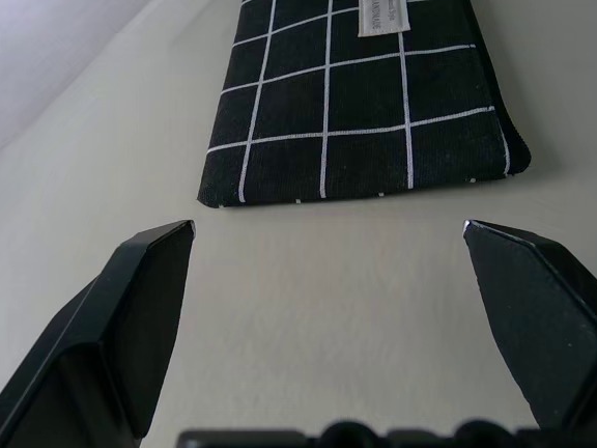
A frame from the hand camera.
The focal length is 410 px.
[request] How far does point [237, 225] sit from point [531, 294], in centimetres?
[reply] 11.4 cm
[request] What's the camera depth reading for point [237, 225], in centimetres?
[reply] 16.6 cm
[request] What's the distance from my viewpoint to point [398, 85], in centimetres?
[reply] 17.0 cm
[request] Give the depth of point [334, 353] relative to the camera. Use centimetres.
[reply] 13.4 cm
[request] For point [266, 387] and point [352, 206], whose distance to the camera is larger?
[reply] Point [352, 206]
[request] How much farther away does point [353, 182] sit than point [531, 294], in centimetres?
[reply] 8.3 cm
